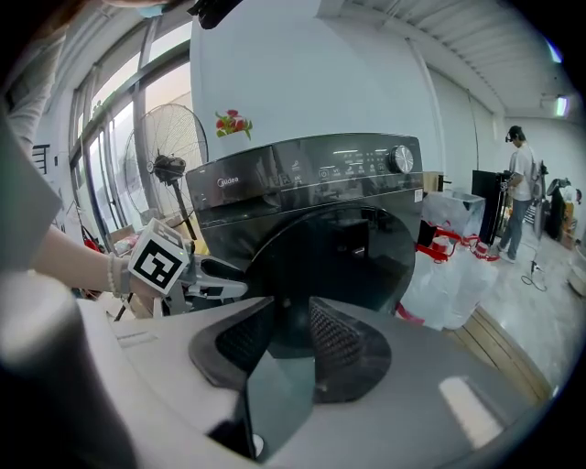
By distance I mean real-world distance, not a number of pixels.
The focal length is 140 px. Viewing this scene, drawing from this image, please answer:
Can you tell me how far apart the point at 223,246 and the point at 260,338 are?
26.5 centimetres

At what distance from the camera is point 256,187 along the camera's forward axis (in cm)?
25.8

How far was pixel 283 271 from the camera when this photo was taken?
0.274 m

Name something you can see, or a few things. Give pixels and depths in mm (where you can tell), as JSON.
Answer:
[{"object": "round dark glass door", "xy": [349, 257]}, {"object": "standing fan", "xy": [170, 157], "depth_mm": 647}, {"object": "dark Midea washing machine", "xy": [311, 182], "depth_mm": 258}]

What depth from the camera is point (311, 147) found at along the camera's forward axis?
23.6cm

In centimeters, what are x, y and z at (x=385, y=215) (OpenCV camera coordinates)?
(20.4, -3.4, 26.5)

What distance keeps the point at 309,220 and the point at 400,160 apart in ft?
0.815

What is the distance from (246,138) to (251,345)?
39.9 centimetres

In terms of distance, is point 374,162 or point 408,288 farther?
point 408,288

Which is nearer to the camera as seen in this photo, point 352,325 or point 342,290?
point 352,325

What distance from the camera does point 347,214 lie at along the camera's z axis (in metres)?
0.255

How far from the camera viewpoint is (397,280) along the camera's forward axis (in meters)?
0.334

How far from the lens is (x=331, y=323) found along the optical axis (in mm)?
75

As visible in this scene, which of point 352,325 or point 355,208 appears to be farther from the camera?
point 355,208

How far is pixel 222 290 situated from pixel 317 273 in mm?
188

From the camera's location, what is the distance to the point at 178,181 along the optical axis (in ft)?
2.432

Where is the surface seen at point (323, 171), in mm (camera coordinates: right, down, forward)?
(62, -115, 251)

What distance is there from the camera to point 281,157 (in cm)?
24.1
